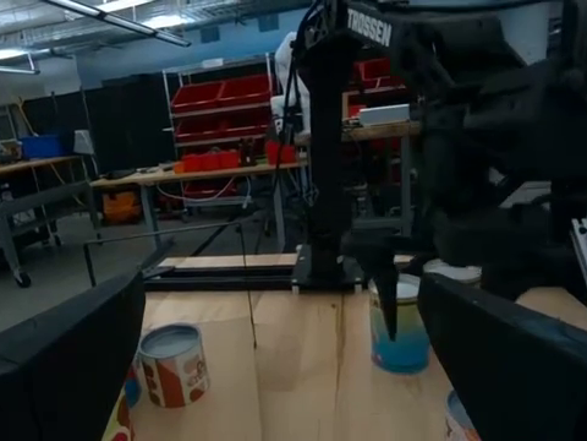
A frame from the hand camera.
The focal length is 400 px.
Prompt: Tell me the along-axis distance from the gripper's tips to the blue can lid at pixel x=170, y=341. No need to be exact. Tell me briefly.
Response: It's 24 cm.

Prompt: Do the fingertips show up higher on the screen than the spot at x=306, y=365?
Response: Yes.

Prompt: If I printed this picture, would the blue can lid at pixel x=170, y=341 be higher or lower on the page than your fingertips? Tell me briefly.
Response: In the picture, the blue can lid at pixel x=170, y=341 appears lower than the fingertips.

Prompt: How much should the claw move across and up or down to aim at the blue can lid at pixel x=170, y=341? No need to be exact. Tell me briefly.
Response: 10 cm left and 19 cm down should do it.

